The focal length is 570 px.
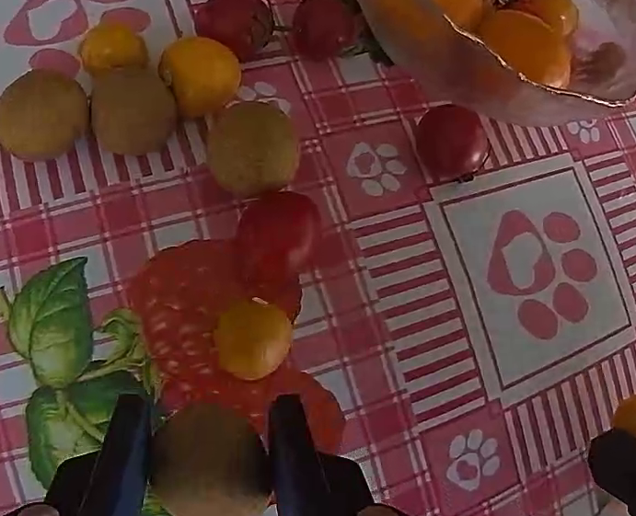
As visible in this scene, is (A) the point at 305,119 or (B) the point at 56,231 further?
(A) the point at 305,119

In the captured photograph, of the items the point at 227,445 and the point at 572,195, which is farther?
the point at 572,195

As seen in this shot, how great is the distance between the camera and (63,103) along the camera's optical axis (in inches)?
5.27

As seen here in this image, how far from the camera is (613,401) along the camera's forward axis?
0.181 metres

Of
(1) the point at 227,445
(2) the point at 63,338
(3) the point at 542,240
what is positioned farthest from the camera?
(3) the point at 542,240

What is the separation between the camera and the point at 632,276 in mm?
196

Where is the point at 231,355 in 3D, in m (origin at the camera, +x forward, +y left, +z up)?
(0.141, 0.021, -0.025)

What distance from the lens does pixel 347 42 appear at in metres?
0.177

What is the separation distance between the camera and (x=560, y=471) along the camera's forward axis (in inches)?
6.69

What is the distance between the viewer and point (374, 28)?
6.78 inches

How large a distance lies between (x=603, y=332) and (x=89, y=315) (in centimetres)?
17.1

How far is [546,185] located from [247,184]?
113 mm

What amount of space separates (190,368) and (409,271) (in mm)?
71

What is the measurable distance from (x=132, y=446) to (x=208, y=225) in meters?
0.081

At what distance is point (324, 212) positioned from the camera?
16.9 cm

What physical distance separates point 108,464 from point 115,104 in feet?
0.320

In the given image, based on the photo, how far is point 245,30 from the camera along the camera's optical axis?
16.0cm

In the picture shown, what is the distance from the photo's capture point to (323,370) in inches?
6.19

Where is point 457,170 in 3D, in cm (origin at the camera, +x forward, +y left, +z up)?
(17.1, -4.4, 2.7)

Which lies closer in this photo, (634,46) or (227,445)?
(227,445)

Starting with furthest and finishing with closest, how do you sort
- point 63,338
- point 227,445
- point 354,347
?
point 354,347 > point 63,338 > point 227,445

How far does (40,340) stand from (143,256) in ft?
0.121

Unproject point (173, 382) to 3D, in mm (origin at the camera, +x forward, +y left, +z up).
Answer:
(146, 38, -33)
